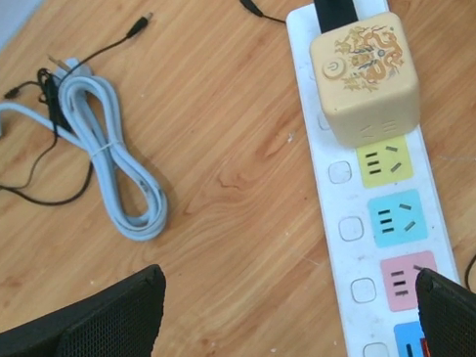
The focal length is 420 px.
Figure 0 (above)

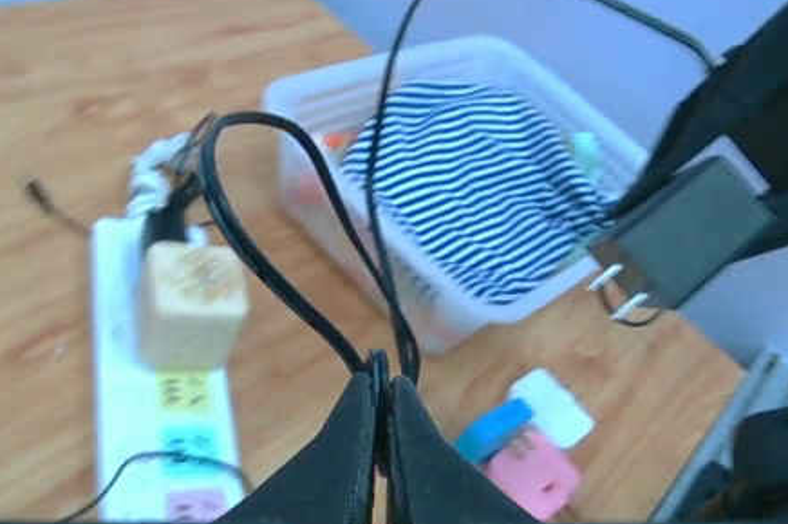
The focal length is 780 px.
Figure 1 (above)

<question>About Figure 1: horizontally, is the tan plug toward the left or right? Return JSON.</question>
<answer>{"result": "left"}</answer>
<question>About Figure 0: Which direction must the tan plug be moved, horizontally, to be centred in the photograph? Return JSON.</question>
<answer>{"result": "left"}</answer>
